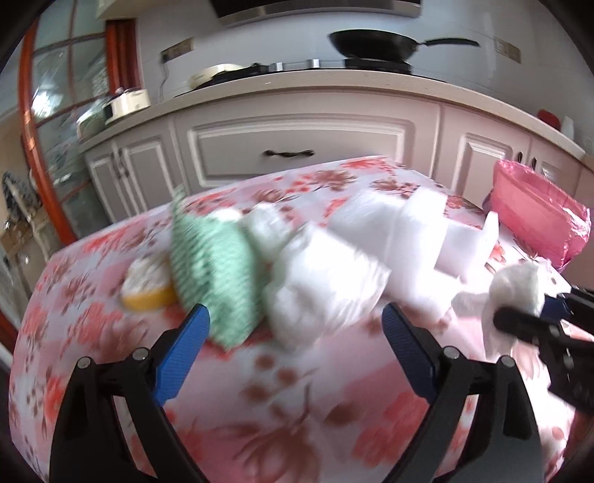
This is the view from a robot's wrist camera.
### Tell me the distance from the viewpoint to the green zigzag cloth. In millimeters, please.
143 millimeters

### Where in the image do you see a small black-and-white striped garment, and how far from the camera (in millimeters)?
not visible

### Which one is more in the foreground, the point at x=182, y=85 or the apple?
apple not found

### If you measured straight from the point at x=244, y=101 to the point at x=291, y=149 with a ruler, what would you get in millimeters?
177 millimeters

